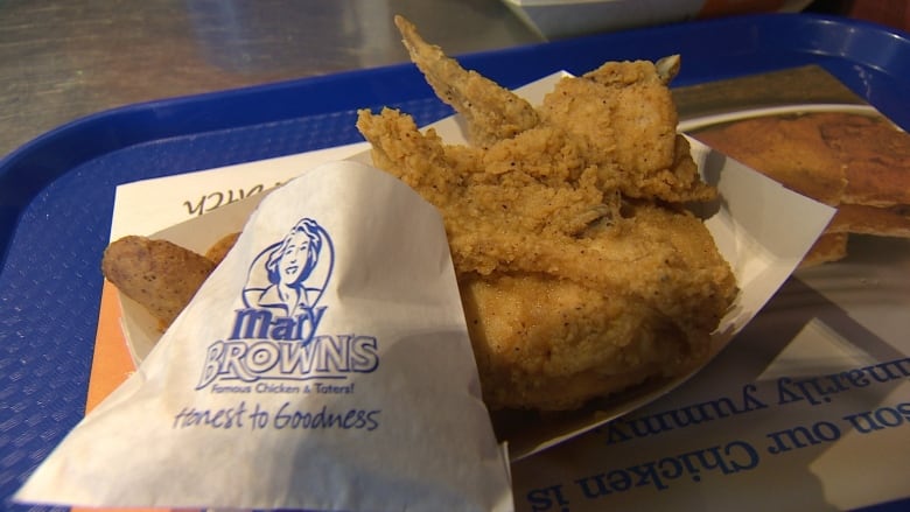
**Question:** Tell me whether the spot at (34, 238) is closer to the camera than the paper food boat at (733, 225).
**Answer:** no

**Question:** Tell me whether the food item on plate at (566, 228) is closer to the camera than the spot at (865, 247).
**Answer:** yes

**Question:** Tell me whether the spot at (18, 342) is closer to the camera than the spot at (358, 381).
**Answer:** no

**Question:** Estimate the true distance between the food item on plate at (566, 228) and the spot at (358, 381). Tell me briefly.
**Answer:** Best guess: 8.5cm.

